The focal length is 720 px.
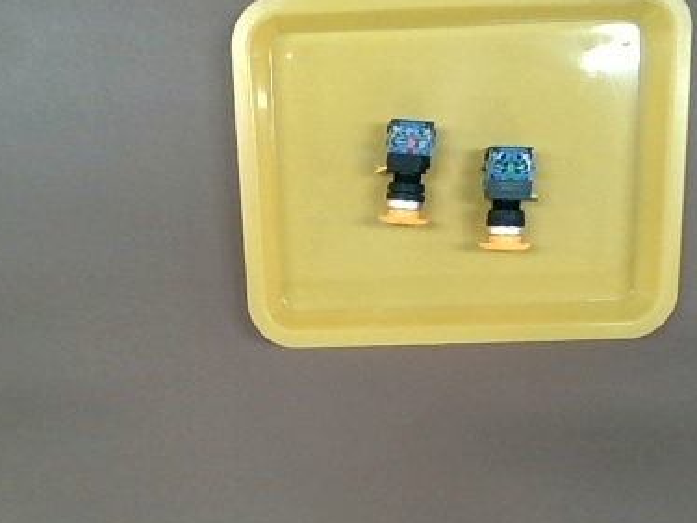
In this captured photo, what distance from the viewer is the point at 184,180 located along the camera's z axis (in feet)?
1.892

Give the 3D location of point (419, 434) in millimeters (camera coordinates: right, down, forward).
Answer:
(60, 147, 600)

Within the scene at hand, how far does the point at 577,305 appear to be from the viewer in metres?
0.578

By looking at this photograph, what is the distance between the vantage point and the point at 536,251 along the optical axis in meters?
0.576

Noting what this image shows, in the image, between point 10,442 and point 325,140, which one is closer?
point 325,140

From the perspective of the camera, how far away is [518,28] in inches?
21.66

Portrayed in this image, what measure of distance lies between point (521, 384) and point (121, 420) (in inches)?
13.42

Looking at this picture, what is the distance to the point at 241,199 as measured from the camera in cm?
57.7

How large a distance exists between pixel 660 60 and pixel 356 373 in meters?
0.335

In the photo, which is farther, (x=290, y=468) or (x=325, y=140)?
(x=290, y=468)

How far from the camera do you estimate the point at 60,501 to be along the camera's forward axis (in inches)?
24.54

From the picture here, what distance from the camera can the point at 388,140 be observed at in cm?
54.0

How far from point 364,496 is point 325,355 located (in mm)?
130

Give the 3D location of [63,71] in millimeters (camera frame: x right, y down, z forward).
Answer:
(-223, -148, 567)

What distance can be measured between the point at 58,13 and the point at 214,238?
0.209 metres

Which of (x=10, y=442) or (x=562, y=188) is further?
(x=10, y=442)

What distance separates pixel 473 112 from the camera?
1.841 ft

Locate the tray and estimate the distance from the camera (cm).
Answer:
[288, 295], 58.8 cm
